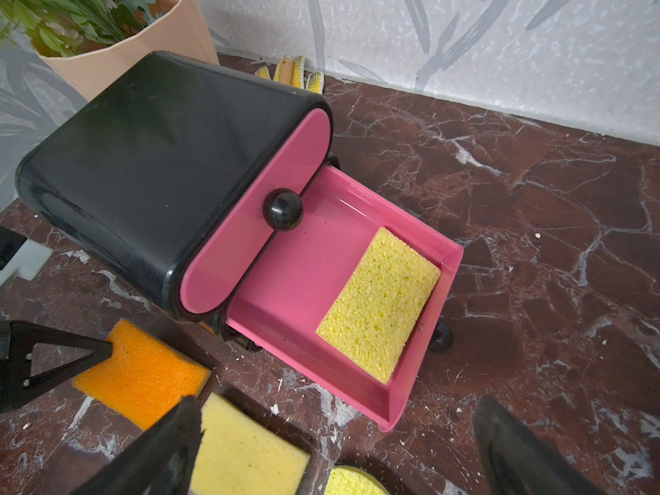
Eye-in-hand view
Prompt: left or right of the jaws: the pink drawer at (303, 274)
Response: left

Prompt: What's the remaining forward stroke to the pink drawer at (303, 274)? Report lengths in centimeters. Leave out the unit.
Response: 17.6

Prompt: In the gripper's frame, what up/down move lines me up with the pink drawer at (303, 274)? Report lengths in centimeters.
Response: down 5.8

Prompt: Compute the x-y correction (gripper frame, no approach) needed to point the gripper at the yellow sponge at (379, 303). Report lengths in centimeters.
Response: right 4.1, then down 7.5

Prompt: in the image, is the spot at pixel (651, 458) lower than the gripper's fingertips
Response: yes

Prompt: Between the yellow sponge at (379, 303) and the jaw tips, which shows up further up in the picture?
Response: the yellow sponge at (379, 303)

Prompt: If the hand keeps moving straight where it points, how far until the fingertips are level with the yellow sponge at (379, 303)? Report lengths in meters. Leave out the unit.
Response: 0.155

